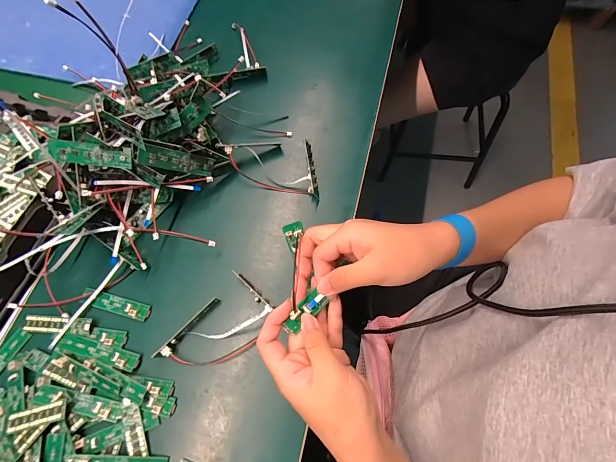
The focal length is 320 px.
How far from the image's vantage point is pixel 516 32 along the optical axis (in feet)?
2.193

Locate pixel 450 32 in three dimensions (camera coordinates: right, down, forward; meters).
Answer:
(0.318, -0.444, 0.708)

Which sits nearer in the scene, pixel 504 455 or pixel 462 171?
pixel 504 455

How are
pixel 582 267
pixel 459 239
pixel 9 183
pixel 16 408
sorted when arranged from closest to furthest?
pixel 582 267 → pixel 459 239 → pixel 16 408 → pixel 9 183

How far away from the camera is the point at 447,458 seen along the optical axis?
0.257 metres

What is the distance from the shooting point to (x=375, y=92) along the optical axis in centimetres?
46.2

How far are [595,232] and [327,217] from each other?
9.63 inches

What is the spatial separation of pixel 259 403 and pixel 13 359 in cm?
26.5

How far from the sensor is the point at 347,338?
1.836ft

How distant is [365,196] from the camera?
1.239 metres

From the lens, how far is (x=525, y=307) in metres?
0.233

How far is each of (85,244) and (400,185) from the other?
1.043 m

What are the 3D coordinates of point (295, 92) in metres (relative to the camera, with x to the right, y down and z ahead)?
(-0.019, -0.202, 0.462)

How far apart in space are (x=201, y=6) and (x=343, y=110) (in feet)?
1.082

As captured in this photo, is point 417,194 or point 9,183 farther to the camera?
point 417,194

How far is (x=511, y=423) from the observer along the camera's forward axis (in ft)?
0.653

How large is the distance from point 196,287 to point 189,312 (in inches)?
1.12

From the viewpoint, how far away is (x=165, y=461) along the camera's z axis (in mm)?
300

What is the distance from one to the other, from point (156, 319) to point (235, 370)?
0.348 ft

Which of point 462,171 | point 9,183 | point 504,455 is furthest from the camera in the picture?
point 462,171

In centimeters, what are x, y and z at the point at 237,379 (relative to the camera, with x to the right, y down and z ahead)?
(-7.3, 15.3, 32.6)

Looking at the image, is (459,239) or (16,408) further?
(16,408)

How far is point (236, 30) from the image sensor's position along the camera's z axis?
522 mm
